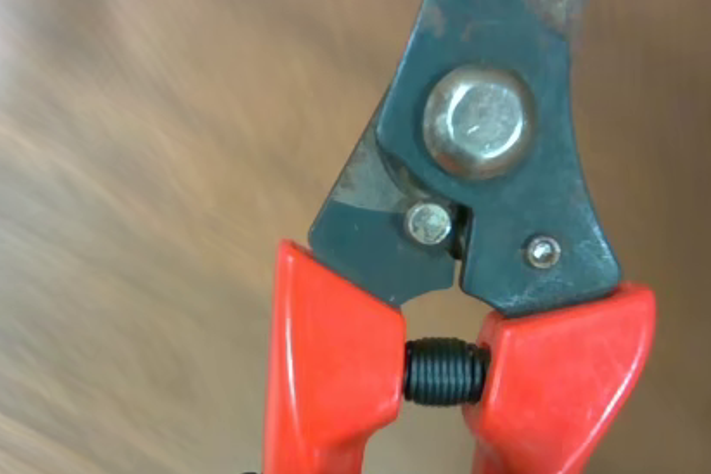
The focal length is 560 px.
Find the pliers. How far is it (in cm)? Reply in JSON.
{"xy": [461, 194], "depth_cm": 7.6}
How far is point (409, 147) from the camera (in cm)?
7.6
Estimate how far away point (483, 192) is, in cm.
7.6
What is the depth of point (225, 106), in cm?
22.6
